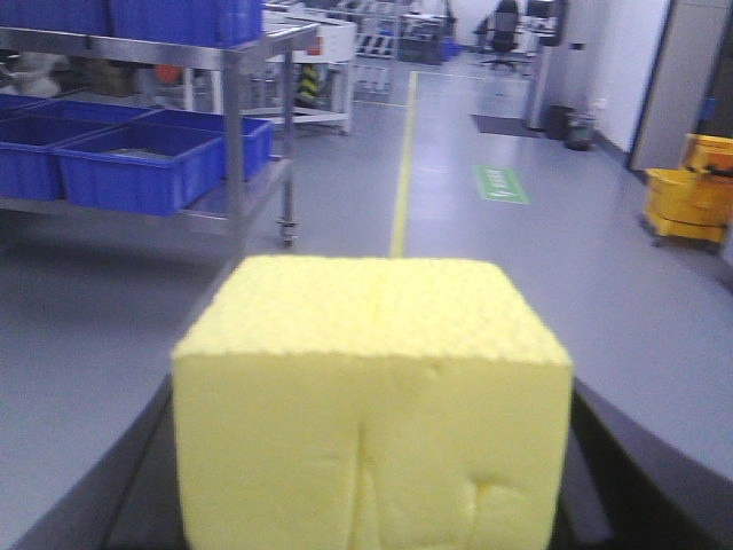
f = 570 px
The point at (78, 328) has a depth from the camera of 1765 mm.
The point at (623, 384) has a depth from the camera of 1771 mm.
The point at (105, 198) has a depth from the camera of 1641 mm.
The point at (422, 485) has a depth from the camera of 76 mm.
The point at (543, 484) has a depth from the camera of 78 mm.
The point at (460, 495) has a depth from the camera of 77 mm.
